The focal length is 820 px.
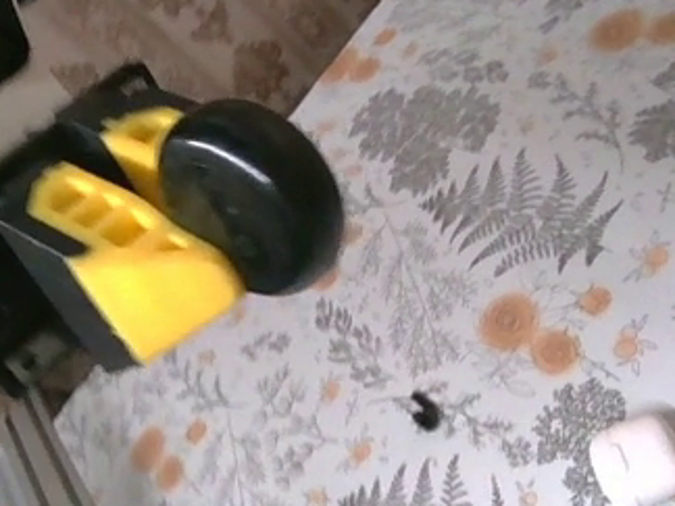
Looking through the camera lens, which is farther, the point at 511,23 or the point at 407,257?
the point at 511,23

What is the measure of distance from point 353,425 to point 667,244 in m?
0.24

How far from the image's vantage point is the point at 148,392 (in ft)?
2.36

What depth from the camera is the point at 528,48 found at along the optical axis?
0.65 meters

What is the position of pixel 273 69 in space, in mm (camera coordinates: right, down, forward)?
(-68, -195, 861)

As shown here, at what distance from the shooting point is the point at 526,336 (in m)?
0.52

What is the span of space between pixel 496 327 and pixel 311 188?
15.10 inches

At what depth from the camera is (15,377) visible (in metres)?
0.25

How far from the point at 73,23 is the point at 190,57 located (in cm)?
12.1

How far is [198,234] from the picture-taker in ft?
0.63

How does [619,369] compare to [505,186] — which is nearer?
[619,369]

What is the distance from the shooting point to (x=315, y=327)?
636mm

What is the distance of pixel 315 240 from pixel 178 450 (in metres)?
0.52

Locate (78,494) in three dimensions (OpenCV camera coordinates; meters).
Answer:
(-0.229, 0.212, 0.706)

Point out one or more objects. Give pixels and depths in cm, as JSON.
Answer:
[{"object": "case", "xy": [640, 463], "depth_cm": 42.0}]

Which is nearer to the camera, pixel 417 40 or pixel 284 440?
pixel 284 440

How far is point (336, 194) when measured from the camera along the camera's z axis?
0.591 ft

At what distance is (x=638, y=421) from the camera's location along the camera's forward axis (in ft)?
1.42
